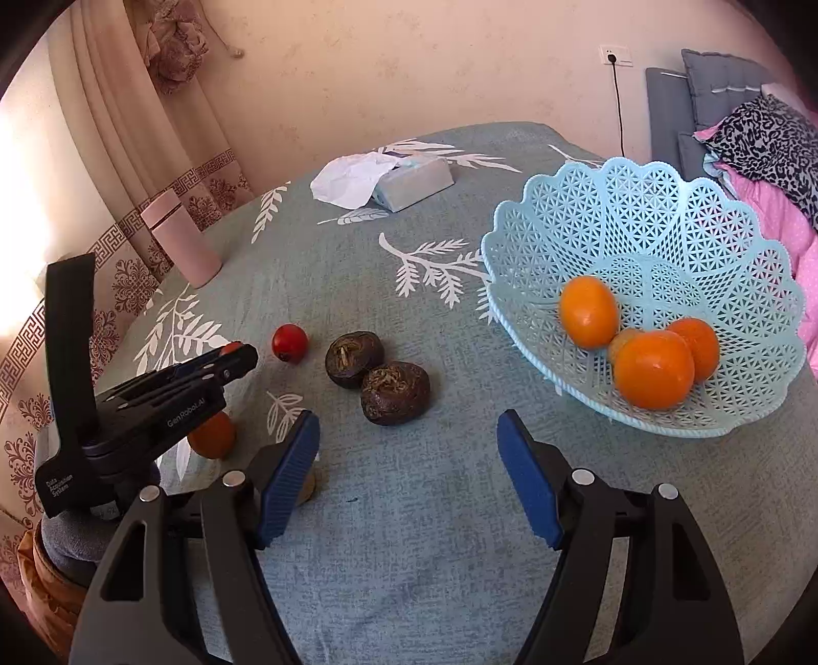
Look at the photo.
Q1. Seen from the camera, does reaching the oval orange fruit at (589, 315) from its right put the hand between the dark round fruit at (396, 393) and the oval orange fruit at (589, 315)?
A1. no

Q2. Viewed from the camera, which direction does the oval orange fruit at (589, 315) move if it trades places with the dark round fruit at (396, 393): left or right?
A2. left

